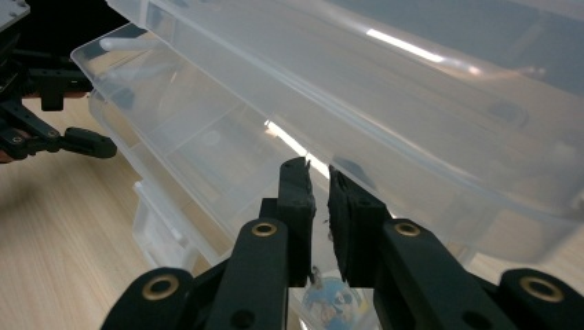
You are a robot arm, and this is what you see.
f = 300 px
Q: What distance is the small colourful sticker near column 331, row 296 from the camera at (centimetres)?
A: Looks like 18.5 centimetres.
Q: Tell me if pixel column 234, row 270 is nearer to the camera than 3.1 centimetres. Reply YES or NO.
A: NO
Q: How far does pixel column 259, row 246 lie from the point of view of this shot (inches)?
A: About 2.8 inches.
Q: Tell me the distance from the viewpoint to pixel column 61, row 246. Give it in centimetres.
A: It's roughly 29.4 centimetres from the lens.
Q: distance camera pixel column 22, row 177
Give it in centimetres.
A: 34.9 centimetres.
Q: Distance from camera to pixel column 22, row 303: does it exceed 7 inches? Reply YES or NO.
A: YES
